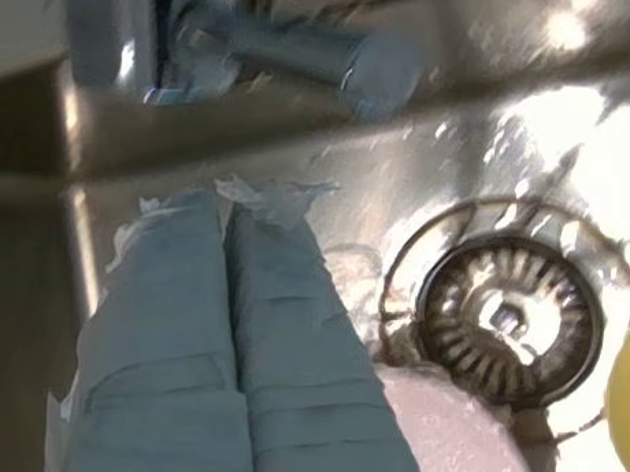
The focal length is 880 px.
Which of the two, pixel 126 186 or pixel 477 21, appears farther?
pixel 126 186

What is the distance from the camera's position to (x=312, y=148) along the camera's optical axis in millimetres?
469

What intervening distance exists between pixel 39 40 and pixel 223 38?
4.46 inches

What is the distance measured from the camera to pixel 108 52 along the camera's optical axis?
185mm

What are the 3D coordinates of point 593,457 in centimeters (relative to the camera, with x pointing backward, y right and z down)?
(-42.8, 12.3, 10.1)

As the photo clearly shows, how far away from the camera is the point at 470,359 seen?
44.8cm

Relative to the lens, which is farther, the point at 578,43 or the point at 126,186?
the point at 126,186

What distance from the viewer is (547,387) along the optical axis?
43.5cm

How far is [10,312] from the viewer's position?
47.2 centimetres

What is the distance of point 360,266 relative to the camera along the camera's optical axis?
0.46 meters

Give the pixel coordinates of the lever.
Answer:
[293,49]

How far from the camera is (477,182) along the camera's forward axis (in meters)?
0.44

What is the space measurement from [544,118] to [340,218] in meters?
0.11

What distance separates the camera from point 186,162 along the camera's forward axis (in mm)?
484

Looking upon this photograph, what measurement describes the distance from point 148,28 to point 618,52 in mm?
269

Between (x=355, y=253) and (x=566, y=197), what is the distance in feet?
0.33

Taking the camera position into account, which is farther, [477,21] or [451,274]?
[451,274]

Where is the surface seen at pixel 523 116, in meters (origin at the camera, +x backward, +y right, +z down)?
(-0.432, 0.092, -0.054)
